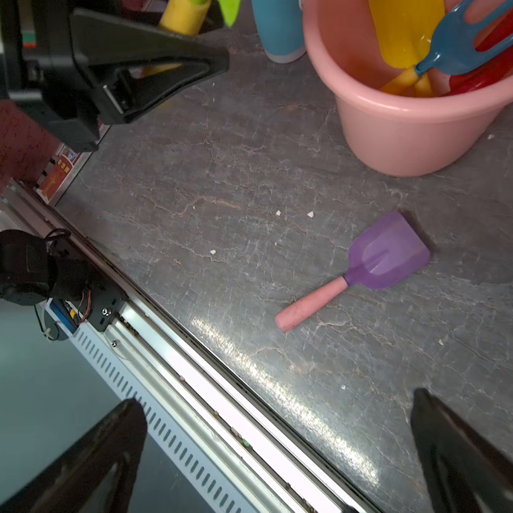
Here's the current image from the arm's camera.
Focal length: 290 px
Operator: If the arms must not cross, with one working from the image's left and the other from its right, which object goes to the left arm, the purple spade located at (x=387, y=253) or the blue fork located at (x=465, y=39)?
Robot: The purple spade.
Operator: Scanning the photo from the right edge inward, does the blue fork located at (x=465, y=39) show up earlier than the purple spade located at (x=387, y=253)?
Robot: Yes.
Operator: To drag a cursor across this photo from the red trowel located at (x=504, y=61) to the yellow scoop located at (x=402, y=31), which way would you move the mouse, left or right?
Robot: Left.
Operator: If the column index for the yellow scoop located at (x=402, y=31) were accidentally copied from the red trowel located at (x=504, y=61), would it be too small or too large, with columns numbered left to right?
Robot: Too large.
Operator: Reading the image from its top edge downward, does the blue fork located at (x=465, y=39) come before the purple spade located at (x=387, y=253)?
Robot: Yes.
